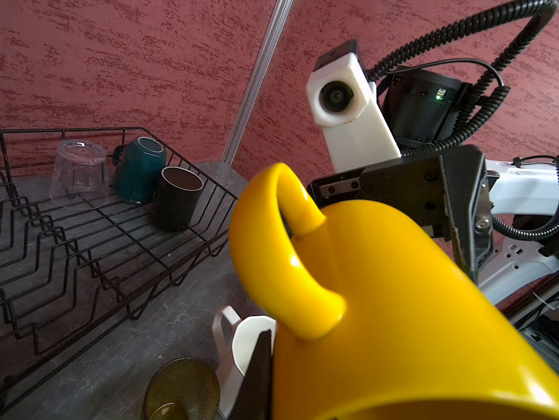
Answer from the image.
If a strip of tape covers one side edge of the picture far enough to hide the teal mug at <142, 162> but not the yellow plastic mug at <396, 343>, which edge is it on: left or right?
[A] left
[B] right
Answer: [A] left
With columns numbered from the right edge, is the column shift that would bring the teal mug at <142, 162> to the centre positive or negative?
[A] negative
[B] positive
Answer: [A] negative
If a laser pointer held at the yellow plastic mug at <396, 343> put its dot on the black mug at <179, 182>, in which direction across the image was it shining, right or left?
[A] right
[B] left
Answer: [B] left
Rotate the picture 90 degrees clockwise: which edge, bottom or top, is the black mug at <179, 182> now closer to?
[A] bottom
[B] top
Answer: [B] top
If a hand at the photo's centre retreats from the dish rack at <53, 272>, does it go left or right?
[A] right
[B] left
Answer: [A] right
